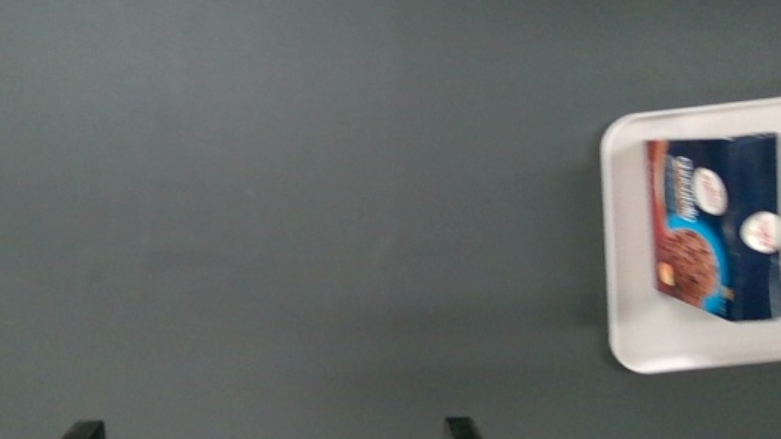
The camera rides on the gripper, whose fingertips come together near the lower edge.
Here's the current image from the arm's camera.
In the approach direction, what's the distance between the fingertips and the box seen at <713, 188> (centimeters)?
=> 24.4 cm.
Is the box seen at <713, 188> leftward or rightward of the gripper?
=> Right.
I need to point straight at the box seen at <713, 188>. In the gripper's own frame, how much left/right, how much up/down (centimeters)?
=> 29.3 cm to the right, 4.4 cm up.
